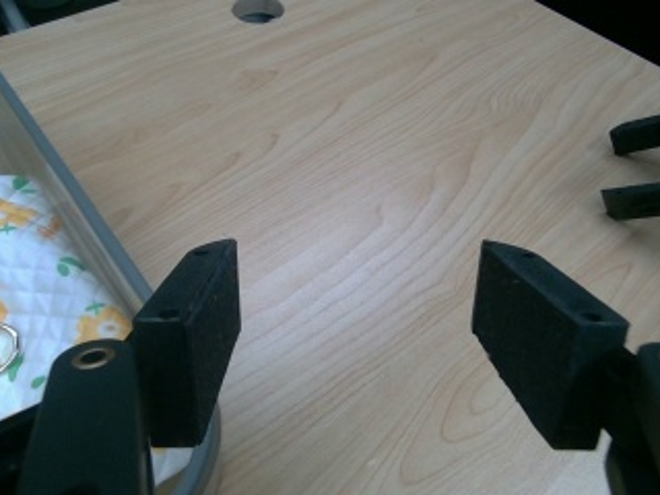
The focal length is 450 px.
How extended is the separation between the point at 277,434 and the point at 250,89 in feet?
0.859

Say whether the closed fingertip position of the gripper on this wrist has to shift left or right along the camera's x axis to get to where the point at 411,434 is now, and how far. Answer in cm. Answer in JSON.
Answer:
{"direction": "right", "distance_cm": 3.4}

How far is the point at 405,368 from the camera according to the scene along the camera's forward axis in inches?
9.51

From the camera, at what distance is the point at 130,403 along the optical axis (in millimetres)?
58

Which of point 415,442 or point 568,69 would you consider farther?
point 568,69

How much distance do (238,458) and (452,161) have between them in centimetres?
24.2

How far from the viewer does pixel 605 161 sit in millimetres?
344

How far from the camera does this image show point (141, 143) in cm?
31.5

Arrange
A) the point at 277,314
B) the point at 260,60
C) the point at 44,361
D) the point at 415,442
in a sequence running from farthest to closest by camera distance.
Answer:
the point at 260,60 > the point at 277,314 > the point at 415,442 > the point at 44,361

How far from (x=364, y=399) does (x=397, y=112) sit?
0.741 feet

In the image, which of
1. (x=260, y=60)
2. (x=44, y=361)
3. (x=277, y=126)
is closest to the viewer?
(x=44, y=361)

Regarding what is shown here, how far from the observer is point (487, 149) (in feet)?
1.116

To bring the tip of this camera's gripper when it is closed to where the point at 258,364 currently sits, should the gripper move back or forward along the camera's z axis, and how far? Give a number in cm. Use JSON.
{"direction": "forward", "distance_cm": 12.2}

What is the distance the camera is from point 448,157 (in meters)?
0.332

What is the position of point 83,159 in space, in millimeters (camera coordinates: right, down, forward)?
(-171, -61, 303)

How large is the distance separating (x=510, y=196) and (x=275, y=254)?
0.169 meters

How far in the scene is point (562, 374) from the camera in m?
0.075

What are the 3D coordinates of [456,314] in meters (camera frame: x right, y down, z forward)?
(0.073, 0.039, 0.262)

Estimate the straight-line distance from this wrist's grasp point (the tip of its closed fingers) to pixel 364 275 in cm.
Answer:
15.8

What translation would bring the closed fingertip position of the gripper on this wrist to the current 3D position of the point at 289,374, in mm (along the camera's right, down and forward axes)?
(-27, 59, 120)

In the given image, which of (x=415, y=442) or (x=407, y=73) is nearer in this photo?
(x=415, y=442)

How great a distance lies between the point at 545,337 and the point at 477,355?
0.182 meters

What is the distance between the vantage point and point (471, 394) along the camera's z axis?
0.237 m

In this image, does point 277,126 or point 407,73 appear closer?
point 277,126

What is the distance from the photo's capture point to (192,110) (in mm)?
338

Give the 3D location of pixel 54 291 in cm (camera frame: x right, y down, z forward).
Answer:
(-13.2, 2.1, 20.9)

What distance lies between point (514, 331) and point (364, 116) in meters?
0.287
